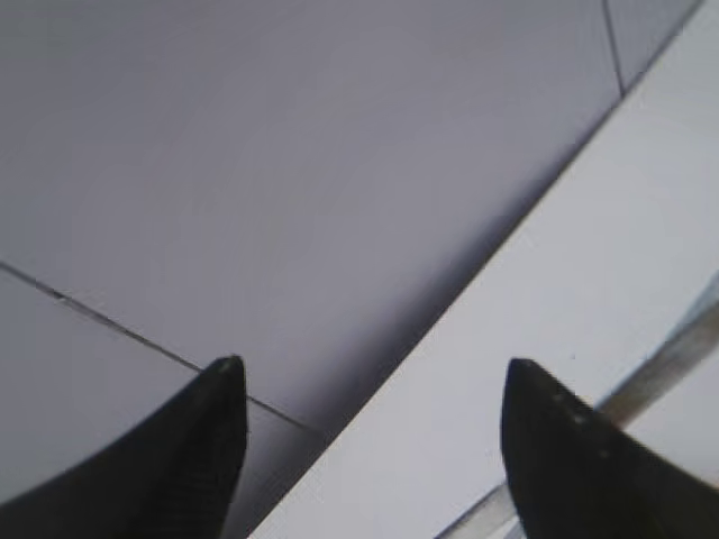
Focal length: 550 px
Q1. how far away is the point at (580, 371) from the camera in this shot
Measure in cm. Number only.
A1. 36.4

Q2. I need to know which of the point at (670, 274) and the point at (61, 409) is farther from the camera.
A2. point at (61, 409)

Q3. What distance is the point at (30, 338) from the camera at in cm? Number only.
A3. 42.1

